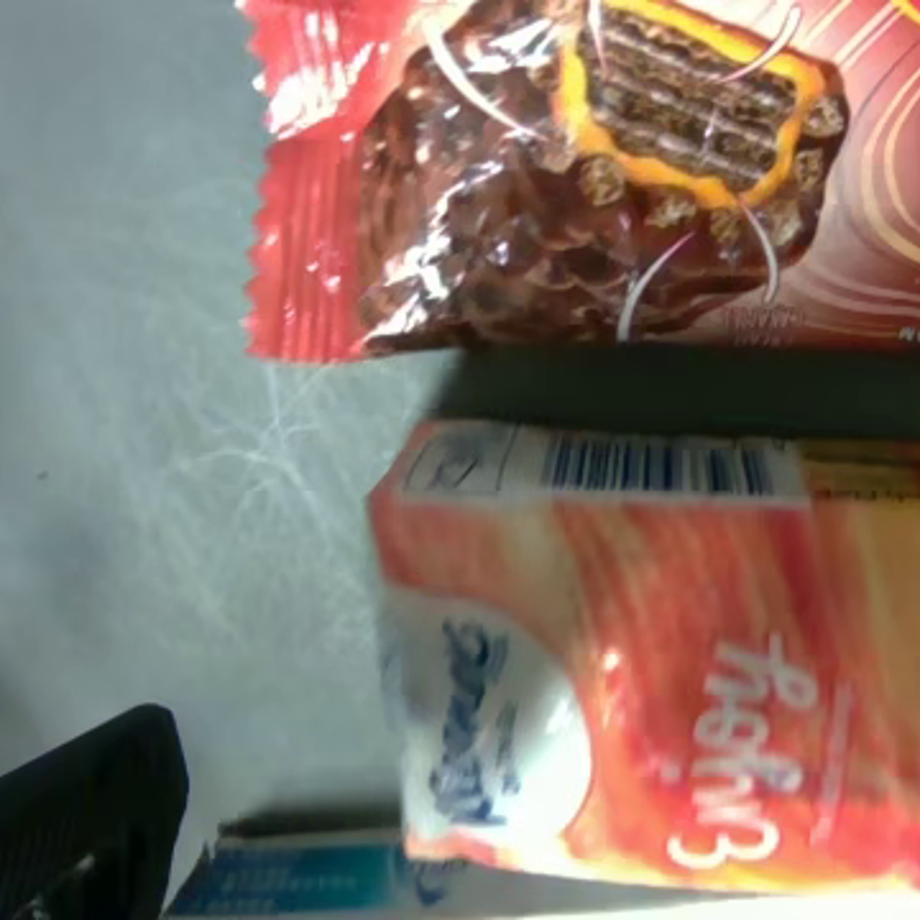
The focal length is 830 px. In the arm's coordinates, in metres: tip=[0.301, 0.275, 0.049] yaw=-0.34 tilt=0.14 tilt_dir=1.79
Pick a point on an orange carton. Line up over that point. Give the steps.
Orange carton: pixel (719, 678)
Where the gripper would land: (563, 754)
Offset right in the image ≈ 0.017 m
Offset up in the image ≈ 0.011 m
Image right, in the arm's axes = (cos(yaw), sin(yaw)) = (cos(-0.34), sin(-0.34)) = (0.943, -0.333)
Image up, in the arm's axes = (-sin(yaw), cos(yaw)) = (0.333, 0.943)
Move = offset right × image right + offset up × image up = 0.017 × (0.943, -0.333) + 0.011 × (0.333, 0.943) = (0.020, 0.005) m
Target = tip + move = (0.301, 0.275) + (0.020, 0.005) = (0.321, 0.280) m
Distance to move = √(0.020² + 0.005²) = 0.021 m
Lined up already (within 0.02 m)? 0.021 ≥ 0.02, so no
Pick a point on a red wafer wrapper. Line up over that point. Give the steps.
Red wafer wrapper: pixel (821, 154)
Where the gripper would land: (563, 754)
Offset right in the image ≈ 0.025 m
Offset up in the image ≈ 0.065 m
Image right, in the arm's axes = (cos(yaw), sin(yaw)) = (cos(-0.34), sin(-0.34)) = (0.943, -0.333)
Image up, in the arm's axes = (-sin(yaw), cos(yaw)) = (0.333, 0.943)
Move = offset right × image right + offset up × image up = 0.025 × (0.943, -0.333) + 0.065 × (0.333, 0.943) = (0.045, 0.053) m
Target = tip + move = (0.301, 0.275) + (0.045, 0.053) = (0.346, 0.328) m
Distance to move = √(0.045² + 0.053²) = 0.070 m
Lined up already (within 0.02 m)? 0.070 ≥ 0.02, so no
